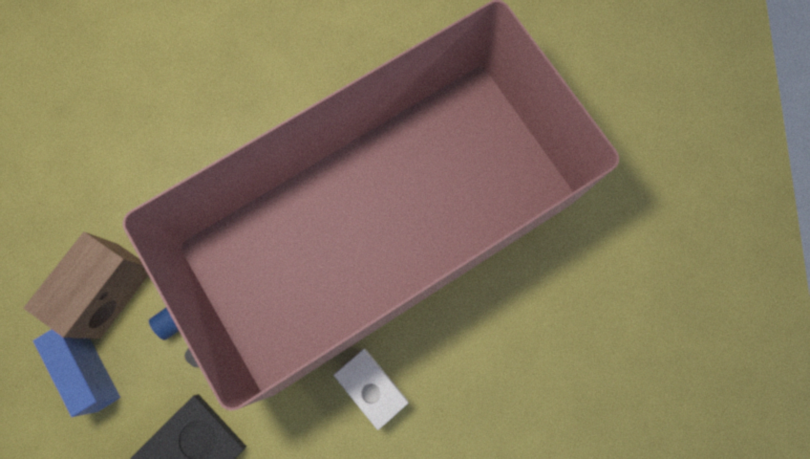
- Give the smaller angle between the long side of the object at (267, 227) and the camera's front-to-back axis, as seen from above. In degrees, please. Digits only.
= 56
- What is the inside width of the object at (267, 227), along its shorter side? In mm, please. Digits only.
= 178
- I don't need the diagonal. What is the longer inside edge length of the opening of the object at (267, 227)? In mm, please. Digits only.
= 371
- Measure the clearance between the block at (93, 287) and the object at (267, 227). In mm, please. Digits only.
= 31
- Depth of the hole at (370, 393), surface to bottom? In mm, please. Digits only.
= 16
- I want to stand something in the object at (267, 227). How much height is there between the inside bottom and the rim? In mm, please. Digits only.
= 120
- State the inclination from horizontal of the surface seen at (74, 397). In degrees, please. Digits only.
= 0
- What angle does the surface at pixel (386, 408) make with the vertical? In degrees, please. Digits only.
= 90
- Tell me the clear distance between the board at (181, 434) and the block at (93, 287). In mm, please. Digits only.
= 108
